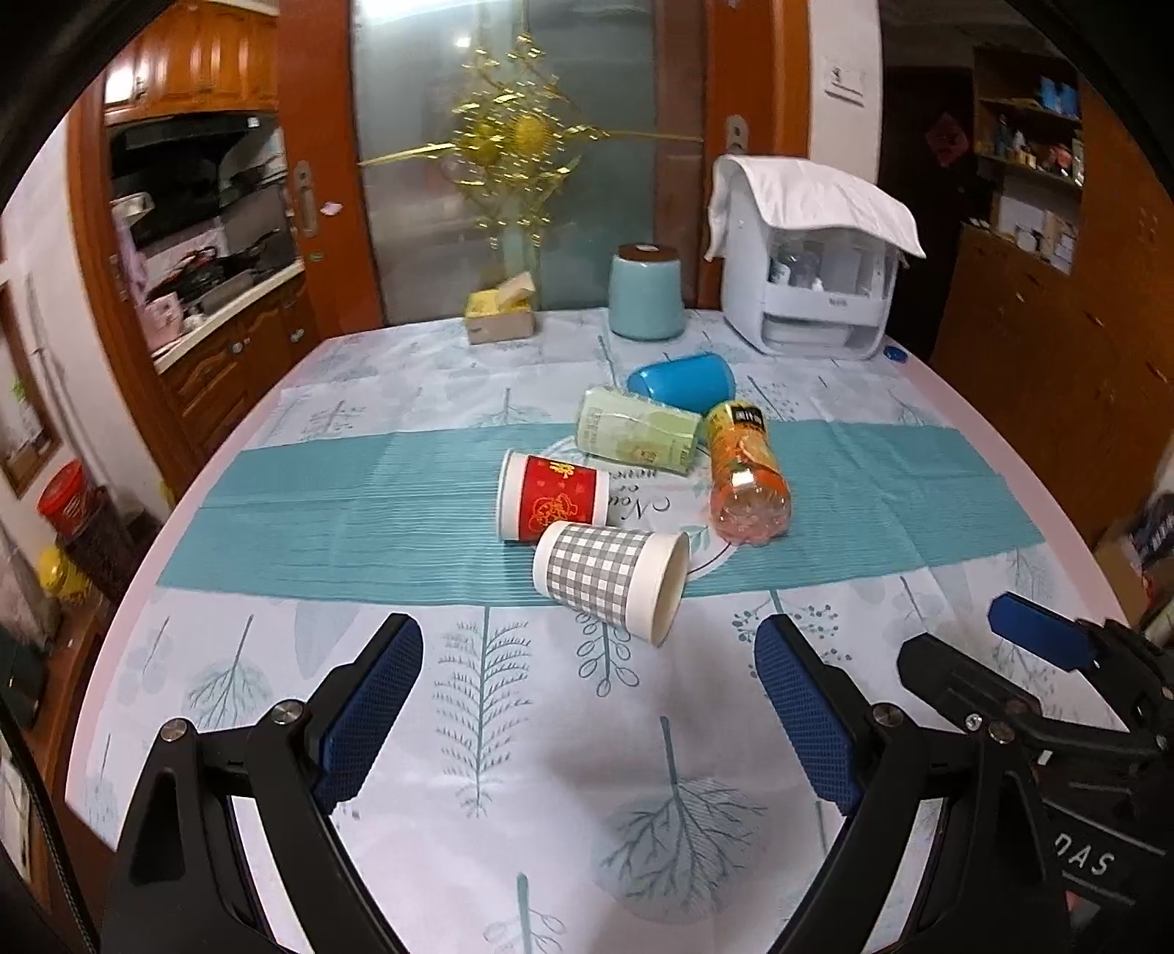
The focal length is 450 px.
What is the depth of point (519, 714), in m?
0.248
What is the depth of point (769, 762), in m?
0.217
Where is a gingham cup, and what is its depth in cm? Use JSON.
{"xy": [611, 580], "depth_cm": 25.5}
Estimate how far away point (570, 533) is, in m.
0.283
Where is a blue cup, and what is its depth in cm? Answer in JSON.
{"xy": [683, 380], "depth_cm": 44.1}
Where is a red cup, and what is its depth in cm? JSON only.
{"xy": [552, 497], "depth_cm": 31.1}
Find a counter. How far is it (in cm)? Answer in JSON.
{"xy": [954, 441], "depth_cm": 45.7}
